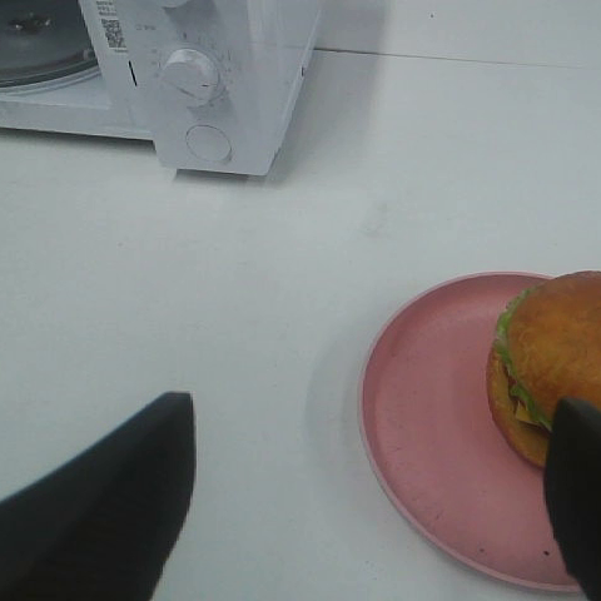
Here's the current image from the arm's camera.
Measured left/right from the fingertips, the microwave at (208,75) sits 111 millimeters left.
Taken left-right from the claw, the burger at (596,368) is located 110 millimeters right.
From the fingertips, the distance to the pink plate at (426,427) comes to 278 millimeters.
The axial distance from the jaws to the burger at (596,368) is 167 millimeters.
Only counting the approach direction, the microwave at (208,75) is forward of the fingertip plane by 362 millimeters.
